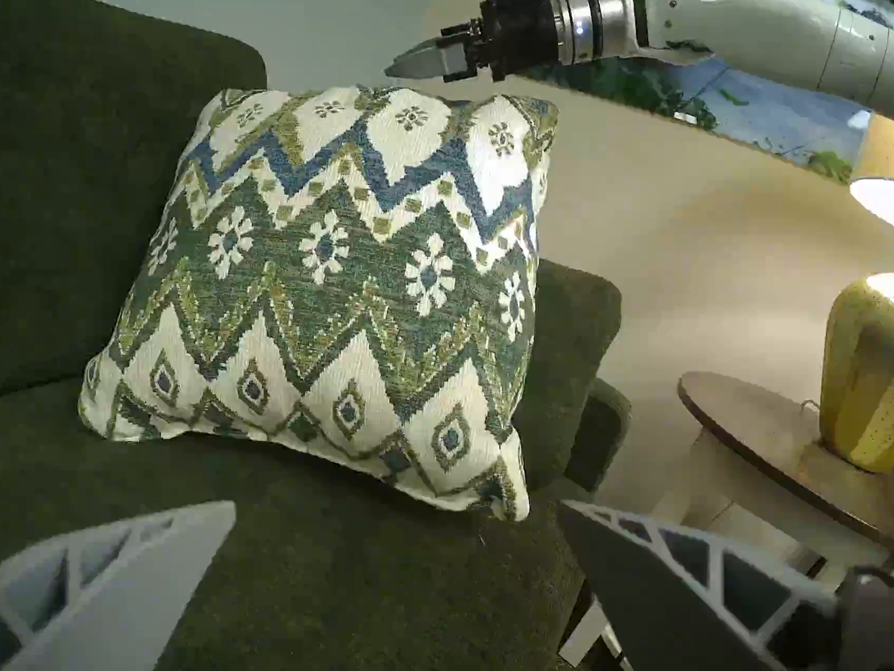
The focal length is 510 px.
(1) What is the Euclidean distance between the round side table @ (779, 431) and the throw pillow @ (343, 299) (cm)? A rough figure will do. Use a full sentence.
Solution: Taking depth into account, the round side table and the throw pillow are 88 cm apart.
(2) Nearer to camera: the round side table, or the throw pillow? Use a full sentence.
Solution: When the round side table and the throw pillow are compared by distance to the camera, the closer is the throw pillow.
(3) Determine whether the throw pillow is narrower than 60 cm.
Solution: Yes
